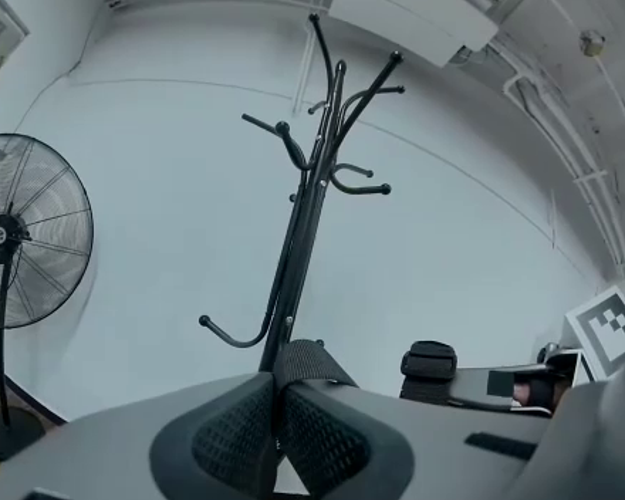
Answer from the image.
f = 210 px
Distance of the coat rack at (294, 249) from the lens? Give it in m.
Approximately 0.389 m
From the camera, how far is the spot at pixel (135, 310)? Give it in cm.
Approximately 77.0 cm
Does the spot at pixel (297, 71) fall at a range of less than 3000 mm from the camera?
Yes
